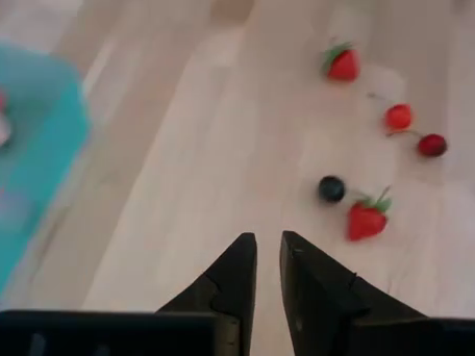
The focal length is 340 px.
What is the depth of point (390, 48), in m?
0.39
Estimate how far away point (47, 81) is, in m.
0.30
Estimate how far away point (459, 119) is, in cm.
36.2
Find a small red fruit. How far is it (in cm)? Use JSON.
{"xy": [431, 146], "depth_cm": 32.9}
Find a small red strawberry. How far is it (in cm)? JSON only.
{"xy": [342, 61], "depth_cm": 34.8}
